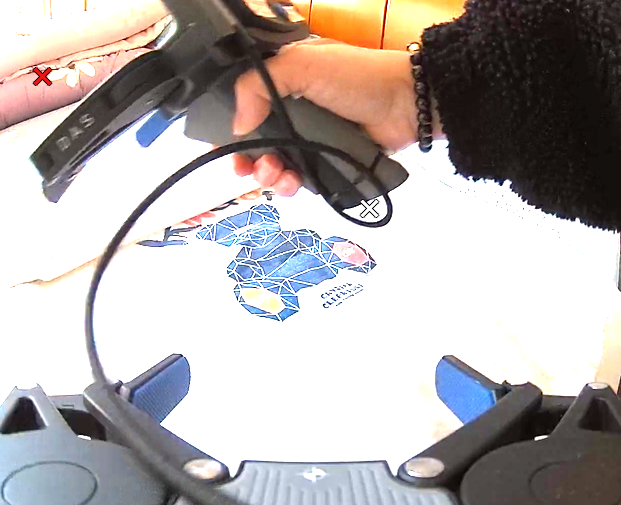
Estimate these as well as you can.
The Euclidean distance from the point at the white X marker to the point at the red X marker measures 81.6cm.
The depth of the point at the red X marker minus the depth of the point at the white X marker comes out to 31.4cm.
